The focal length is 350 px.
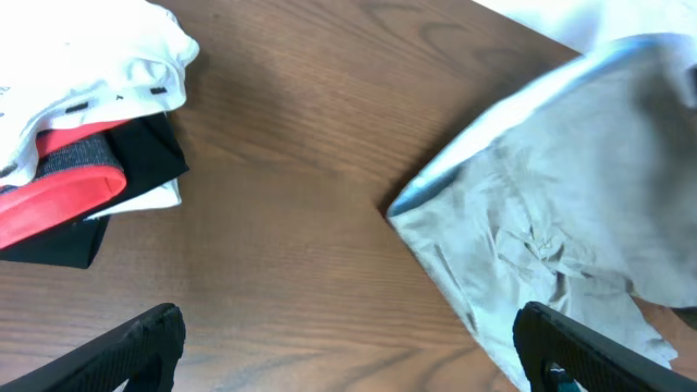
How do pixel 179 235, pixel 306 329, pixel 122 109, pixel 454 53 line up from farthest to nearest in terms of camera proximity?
pixel 454 53 → pixel 306 329 → pixel 179 235 → pixel 122 109

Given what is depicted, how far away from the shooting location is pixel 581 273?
49.0 centimetres

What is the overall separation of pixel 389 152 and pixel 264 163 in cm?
15.5

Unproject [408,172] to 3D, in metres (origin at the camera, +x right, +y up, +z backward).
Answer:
(0.072, 0.030, -0.441)

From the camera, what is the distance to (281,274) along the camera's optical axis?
34.6 cm

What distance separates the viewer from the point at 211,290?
316mm

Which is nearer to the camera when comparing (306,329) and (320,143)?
(306,329)

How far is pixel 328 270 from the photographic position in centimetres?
36.8

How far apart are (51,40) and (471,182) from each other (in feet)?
1.356

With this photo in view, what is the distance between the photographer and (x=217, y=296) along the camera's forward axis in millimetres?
317

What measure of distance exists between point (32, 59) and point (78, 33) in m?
0.031

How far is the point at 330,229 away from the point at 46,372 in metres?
0.322

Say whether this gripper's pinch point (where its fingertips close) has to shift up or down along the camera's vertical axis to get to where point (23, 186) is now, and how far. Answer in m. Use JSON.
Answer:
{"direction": "up", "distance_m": 0.040}

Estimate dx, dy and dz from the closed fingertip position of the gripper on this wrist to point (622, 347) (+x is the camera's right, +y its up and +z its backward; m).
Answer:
(0.053, 0.005, 0.028)

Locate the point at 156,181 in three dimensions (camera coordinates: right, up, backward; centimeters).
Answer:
(-14.4, 1.1, -25.9)

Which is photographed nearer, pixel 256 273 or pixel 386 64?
pixel 256 273

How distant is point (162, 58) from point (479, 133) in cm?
37.6

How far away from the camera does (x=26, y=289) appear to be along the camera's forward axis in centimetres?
26.2

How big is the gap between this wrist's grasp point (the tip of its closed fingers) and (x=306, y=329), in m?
0.271

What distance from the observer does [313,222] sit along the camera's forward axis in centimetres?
37.2

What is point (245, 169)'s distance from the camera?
0.354 meters

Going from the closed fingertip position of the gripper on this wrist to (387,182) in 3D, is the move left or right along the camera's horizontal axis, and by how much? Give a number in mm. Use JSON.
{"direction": "right", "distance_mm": 44}

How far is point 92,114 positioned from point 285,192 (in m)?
0.180

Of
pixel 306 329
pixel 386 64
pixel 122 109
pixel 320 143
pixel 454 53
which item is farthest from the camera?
pixel 454 53

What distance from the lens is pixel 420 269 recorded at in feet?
1.368

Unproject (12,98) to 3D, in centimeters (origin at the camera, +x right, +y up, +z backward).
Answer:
(-17.6, 5.1, -18.2)

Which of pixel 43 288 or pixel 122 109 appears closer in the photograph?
pixel 122 109
